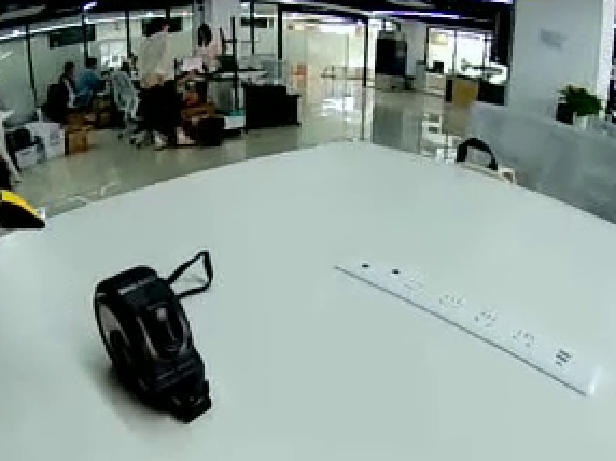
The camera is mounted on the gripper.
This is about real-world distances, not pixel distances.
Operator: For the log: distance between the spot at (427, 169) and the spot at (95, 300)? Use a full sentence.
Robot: The distance separating the spot at (427, 169) and the spot at (95, 300) is roughly 0.79 m.
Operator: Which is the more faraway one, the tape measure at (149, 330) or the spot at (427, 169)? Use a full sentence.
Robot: Between the tape measure at (149, 330) and the spot at (427, 169), the one lying at greater depth is the spot at (427, 169).
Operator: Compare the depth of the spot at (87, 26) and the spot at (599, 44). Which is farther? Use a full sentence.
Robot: Checking the spot at (87, 26) against the spot at (599, 44), the farther from the camera turns out to be the spot at (87, 26).
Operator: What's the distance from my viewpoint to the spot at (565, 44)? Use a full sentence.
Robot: Looking through the camera, the spot at (565, 44) is about 4.01 m away.
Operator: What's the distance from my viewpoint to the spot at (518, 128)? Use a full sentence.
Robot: The range from the camera to the spot at (518, 128) is 0.98 m.
